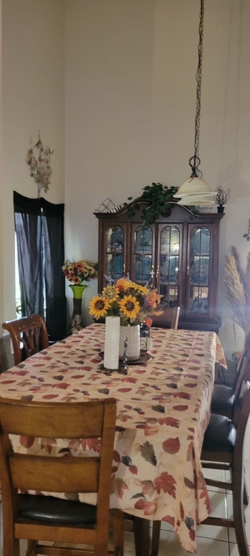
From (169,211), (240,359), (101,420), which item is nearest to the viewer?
(101,420)

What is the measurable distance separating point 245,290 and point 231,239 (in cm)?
56

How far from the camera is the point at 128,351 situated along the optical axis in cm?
213

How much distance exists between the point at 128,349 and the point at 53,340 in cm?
251

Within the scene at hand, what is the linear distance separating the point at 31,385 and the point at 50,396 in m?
0.16

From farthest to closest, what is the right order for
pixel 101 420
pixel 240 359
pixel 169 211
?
1. pixel 169 211
2. pixel 240 359
3. pixel 101 420

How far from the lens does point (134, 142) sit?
455 centimetres

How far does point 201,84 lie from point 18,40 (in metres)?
1.83

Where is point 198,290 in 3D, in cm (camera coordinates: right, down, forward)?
(70, 12, 409)

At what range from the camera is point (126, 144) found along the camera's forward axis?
4574mm

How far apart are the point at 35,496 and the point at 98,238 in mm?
3312

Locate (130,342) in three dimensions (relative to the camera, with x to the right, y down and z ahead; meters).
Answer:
(0.03, 0.32, 2.12)

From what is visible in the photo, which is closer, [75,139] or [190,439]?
[190,439]

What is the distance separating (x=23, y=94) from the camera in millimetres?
3775

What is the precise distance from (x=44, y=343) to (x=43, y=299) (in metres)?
1.53

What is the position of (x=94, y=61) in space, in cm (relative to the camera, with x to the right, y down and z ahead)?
(-33, -235, 462)

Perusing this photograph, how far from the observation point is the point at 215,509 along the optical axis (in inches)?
88.8

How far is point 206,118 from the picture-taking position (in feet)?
14.3

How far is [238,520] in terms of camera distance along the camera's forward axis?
5.99 feet

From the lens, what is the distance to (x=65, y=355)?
2.24 meters

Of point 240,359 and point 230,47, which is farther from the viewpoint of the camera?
point 230,47

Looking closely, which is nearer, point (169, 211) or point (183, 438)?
point (183, 438)

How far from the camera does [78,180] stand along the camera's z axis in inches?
186
